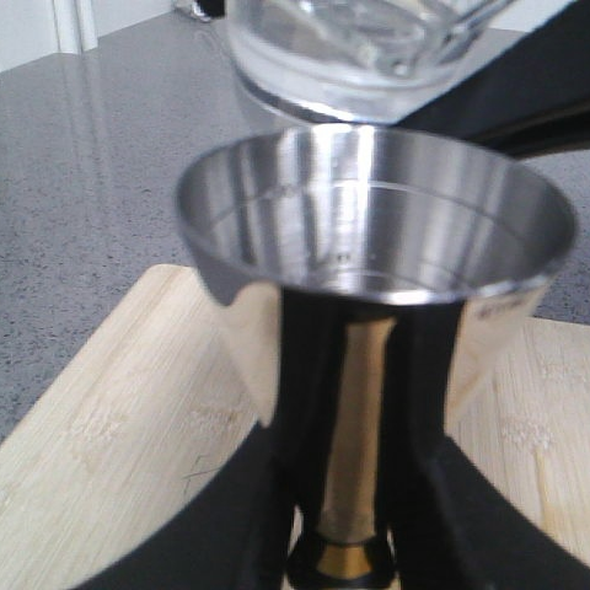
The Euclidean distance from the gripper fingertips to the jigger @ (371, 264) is 0.04m.
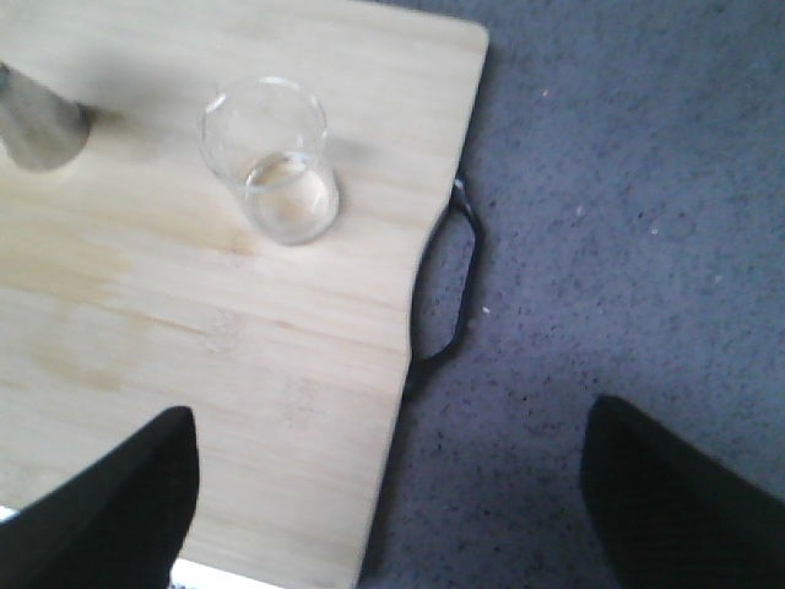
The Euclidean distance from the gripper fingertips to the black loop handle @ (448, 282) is 0.18m.
